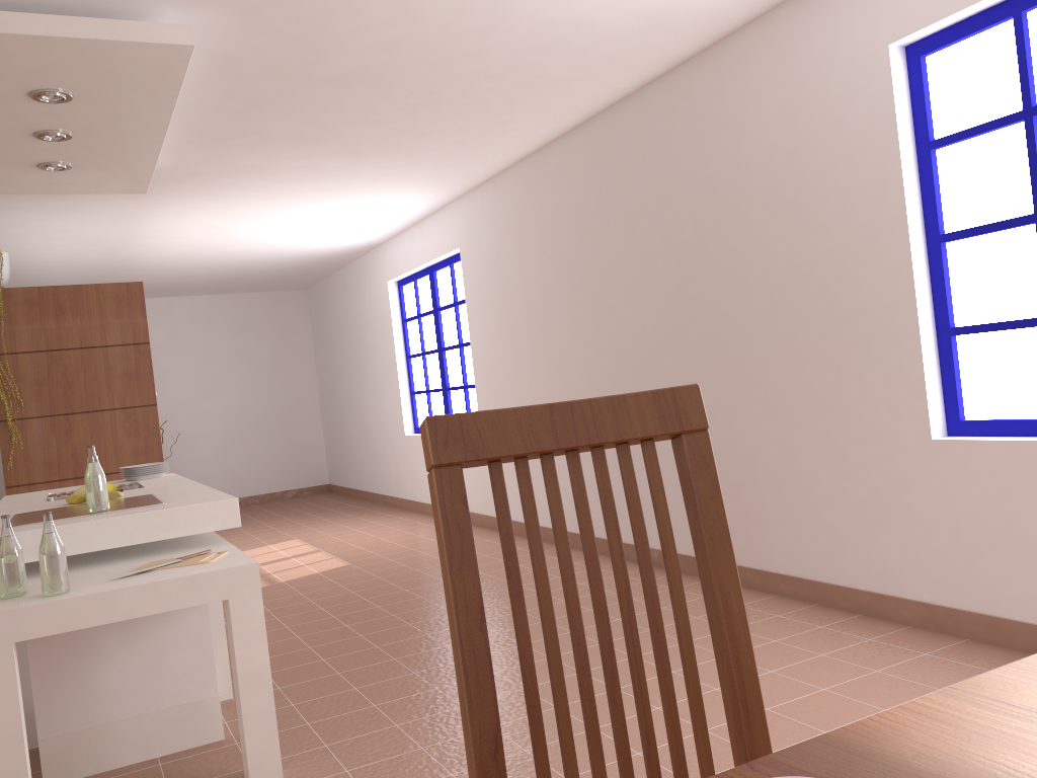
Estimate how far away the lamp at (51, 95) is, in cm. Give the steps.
Edges: (30, 96), (72, 95)
Physical span ≈ 15.9 cm
Span in the image = √((72 - 30)² + (96 - 95)²) = 42 px
Focal length ≈ 900 px
Distance = focal length · physical span / span in the image = 900 · 15.9 / 42 = 340.7 cm
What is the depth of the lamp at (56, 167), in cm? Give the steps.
Edges: (37, 166), (71, 166)
Physical span ≈ 16.5 cm
Span in the image = 71 - 37 = 34 px
Distance = focal length · physical span / span in the image = 900 · 16.5 / 34 = 436.8 cm
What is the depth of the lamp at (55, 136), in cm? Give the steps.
Edges: (34, 135), (72, 135)
Physical span ≈ 16.3 cm
Span in the image = 72 - 34 = 38 px
Distance = focal length · physical span / span in the image = 900 · 16.3 / 38 = 386.1 cm
